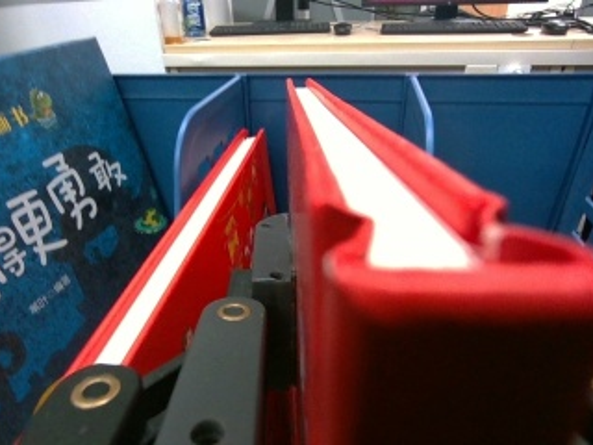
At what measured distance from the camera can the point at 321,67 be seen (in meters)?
1.237

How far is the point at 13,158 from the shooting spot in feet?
0.498

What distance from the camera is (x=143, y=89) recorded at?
214mm

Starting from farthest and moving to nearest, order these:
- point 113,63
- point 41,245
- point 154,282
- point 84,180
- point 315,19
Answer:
point 315,19 → point 113,63 → point 84,180 → point 41,245 → point 154,282

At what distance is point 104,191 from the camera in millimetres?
197

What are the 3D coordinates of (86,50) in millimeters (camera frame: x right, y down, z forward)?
(-103, -84, 191)

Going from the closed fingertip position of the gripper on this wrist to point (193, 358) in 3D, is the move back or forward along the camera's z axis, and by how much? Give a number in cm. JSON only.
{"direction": "back", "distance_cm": 4.9}

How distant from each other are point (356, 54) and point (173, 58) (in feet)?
1.916

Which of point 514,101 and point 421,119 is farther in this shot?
point 514,101

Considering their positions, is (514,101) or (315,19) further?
(315,19)

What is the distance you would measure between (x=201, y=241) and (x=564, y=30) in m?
1.458

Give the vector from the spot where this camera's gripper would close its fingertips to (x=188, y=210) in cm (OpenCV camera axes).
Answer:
(-4.0, -1.1, 2.1)

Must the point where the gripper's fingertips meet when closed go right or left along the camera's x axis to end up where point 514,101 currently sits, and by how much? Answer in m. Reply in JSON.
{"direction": "right", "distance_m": 0.097}

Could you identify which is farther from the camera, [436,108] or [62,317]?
[436,108]

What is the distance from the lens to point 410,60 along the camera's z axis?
1190 mm

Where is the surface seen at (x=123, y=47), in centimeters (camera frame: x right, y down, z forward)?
(-56.7, -57.3, 128.3)

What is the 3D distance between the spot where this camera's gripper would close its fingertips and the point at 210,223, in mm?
34

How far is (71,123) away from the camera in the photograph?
180mm

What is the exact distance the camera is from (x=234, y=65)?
126.8cm

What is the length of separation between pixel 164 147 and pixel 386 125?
124mm

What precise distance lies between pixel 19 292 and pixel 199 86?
12.8 centimetres

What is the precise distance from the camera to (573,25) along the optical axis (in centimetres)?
122.5

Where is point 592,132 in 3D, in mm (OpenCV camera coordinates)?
(133, -41, 187)

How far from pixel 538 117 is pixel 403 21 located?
58.15 inches

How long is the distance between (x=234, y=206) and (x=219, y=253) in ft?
0.090

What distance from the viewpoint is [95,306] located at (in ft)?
0.614

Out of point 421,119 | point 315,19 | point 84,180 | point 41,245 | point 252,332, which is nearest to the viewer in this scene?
point 252,332
